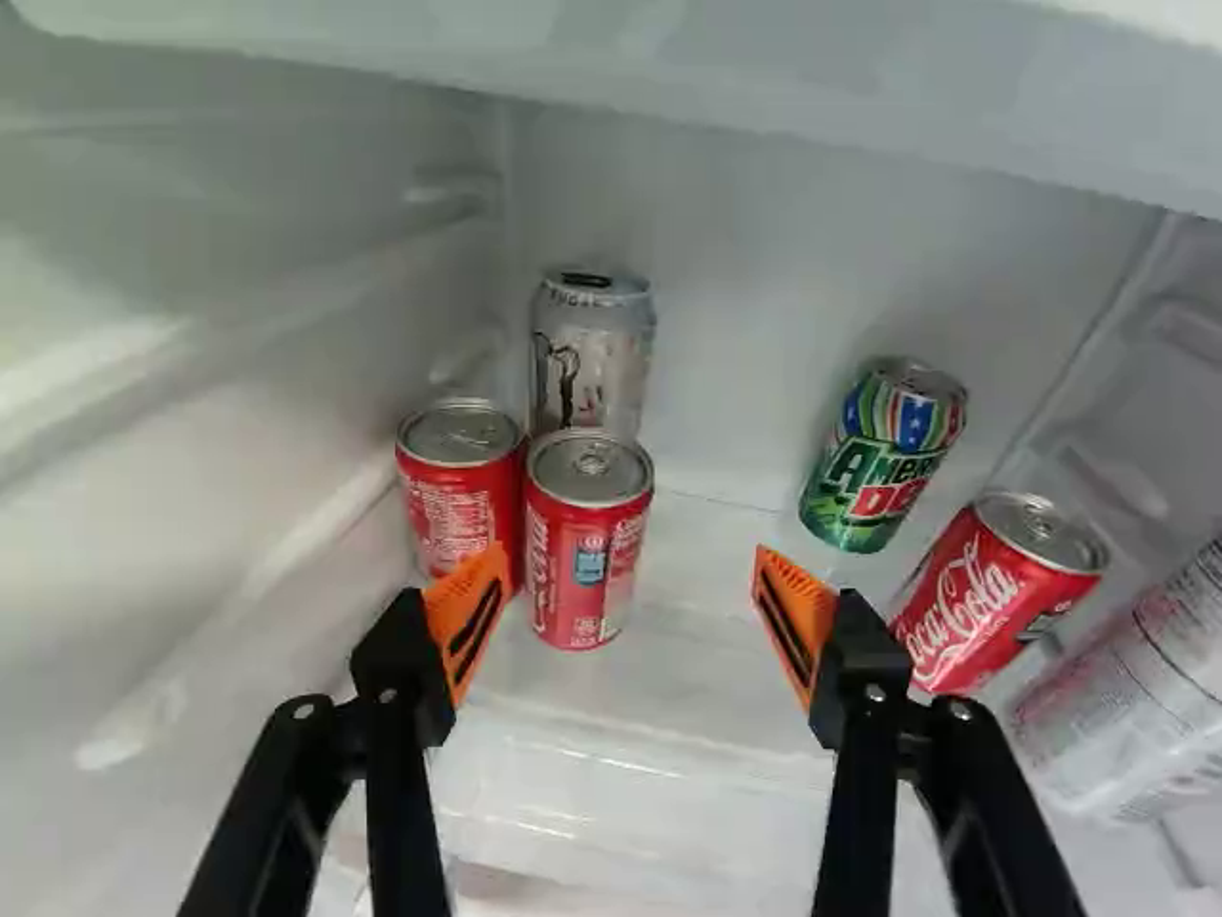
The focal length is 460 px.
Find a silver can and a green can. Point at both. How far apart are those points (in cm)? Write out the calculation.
Silver can: at (592, 319), depth ≈ 21.3 cm
Green can: at (902, 415), depth ≈ 25.5 cm
Offset across the image ≈ 17.5 cm
Depth offset = 25.5 - 21.3 = 4.2 cm
Total distance = √(offset across the image² + depth offset²) = √(17.5² + 4.2²) = 18.0 cm
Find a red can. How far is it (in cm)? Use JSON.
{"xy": [587, 476], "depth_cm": 19.1}
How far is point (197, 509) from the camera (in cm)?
12.8
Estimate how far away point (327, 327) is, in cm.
16.2
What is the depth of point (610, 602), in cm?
21.5
